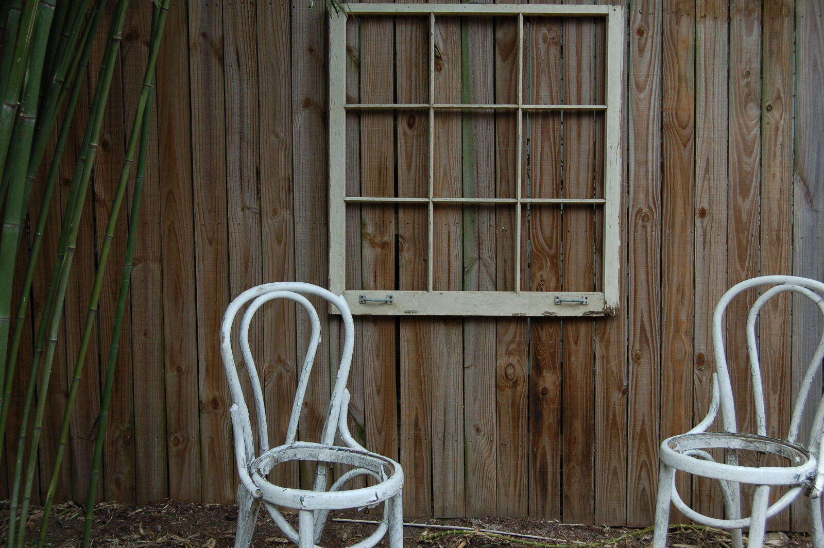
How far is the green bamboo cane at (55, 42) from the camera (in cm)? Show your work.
Edges: (63, 0), (44, 86)
Real span ≈ 23.9 cm
Apparent span = √((63 − 44)² + (86 − 0)²) = 88 px
Focal length ≈ 570 px
Depth = focal length × real span ÷ apparent span = 570 × 23.9 ÷ 88 = 154.8 cm
